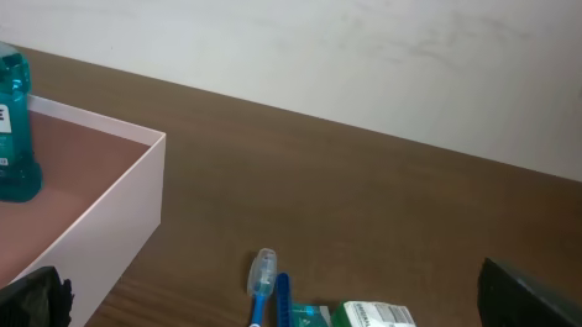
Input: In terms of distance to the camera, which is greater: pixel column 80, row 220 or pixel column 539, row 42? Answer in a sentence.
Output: Comparing pixel column 539, row 42 and pixel column 80, row 220, the more distant object is pixel column 539, row 42.
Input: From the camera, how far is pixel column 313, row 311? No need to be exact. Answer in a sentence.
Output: The camera depth at pixel column 313, row 311 is 308 millimeters.
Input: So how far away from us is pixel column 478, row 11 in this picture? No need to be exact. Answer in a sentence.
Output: The z-distance from the camera to pixel column 478, row 11 is 533 millimeters.
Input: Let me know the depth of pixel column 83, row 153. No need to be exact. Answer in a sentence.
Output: From the viewpoint of this photo, pixel column 83, row 153 is 327 millimeters away.
